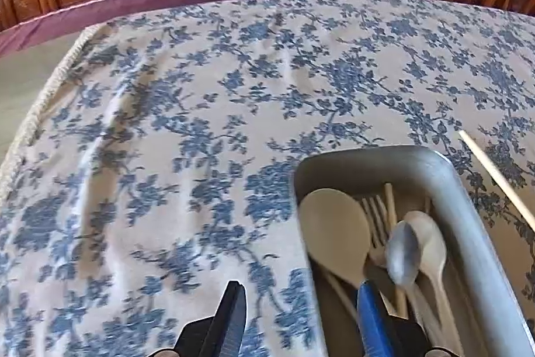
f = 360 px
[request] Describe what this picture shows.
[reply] A gripper's two dark fingers reach over a table covered with a blue-and-white floral cloth, beside a grey container holding spoons, a fork and sticks, with another pale stick lying to its right.
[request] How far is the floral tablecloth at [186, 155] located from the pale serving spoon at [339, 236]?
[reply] 17.4 cm
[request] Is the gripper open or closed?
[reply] The gripper is open, with a gap between its two fingers.
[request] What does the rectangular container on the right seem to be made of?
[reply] It seems to be made of grey metal.
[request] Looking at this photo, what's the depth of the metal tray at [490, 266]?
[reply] 21.2 cm
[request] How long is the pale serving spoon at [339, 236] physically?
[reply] 7.2 cm
